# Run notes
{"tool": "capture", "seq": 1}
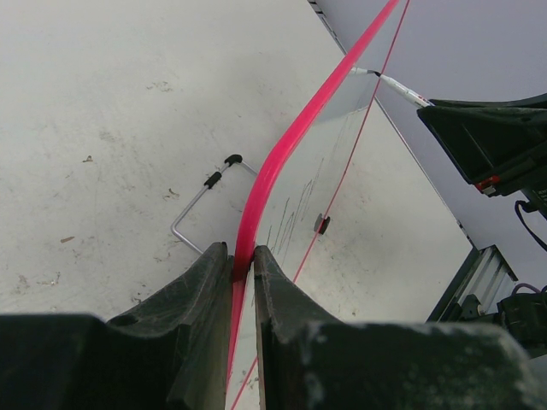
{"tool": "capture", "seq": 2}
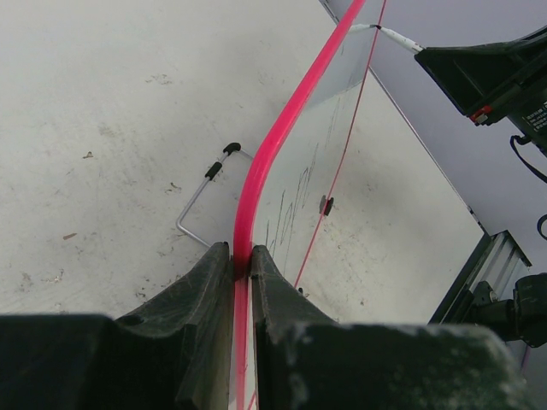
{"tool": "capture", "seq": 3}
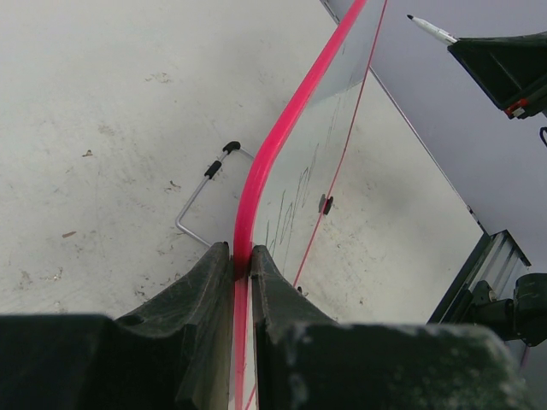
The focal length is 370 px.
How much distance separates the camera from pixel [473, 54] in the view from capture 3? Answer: Maybe 38.6 centimeters.
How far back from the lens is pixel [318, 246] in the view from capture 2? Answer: Pixel [318, 246] in the view from capture 2 sits about 50.7 centimeters away.
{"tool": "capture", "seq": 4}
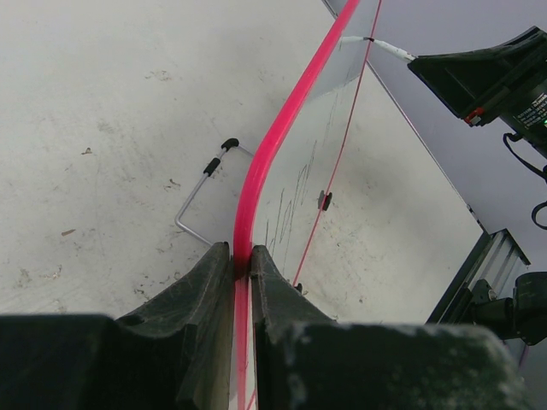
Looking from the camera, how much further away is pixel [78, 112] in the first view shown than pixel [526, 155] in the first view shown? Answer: Around 7.8 centimeters, I think.
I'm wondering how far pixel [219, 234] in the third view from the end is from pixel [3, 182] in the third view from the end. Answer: Looks like 21.6 centimeters.
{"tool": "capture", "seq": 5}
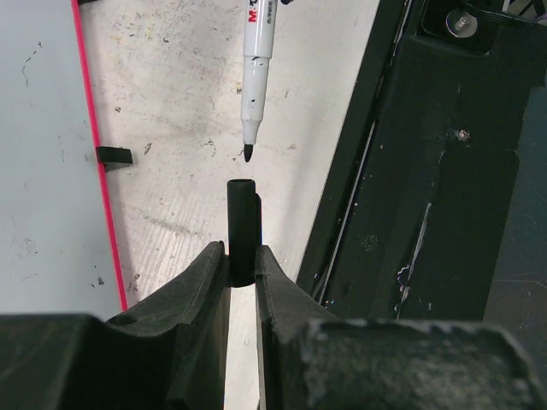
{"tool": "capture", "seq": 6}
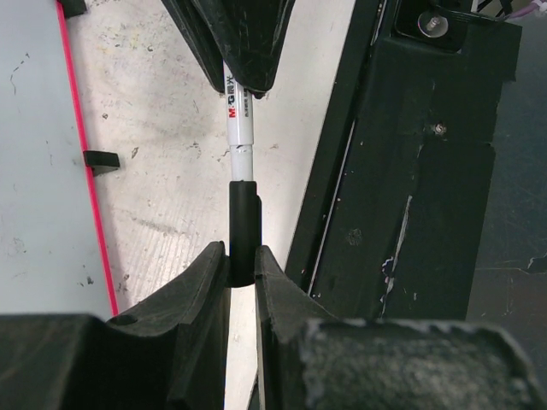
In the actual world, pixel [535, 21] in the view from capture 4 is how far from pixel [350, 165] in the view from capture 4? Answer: About 42.9 centimeters apart.
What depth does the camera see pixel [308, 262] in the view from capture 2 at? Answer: 48.4 centimeters from the camera.
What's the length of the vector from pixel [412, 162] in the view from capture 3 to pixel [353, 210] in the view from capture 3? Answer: ~23.9 centimeters
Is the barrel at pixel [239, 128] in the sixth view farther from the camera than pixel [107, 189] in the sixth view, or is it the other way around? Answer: Pixel [107, 189] in the sixth view is further.
